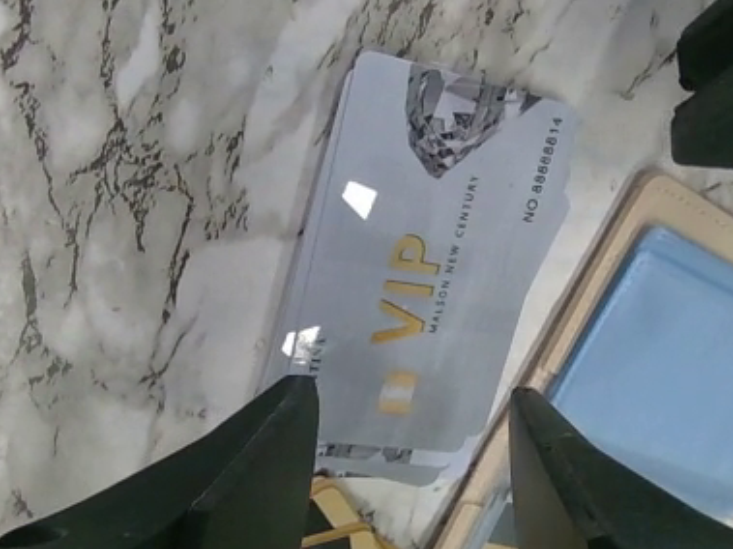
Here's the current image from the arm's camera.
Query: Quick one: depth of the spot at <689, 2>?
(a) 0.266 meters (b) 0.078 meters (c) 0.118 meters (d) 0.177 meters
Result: d
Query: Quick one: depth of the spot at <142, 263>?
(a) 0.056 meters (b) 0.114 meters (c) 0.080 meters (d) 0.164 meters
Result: d
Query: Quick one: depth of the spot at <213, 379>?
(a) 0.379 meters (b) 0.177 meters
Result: b
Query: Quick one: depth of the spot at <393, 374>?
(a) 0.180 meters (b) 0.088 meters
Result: a
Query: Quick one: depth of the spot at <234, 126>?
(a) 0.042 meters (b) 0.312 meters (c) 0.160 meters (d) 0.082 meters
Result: c
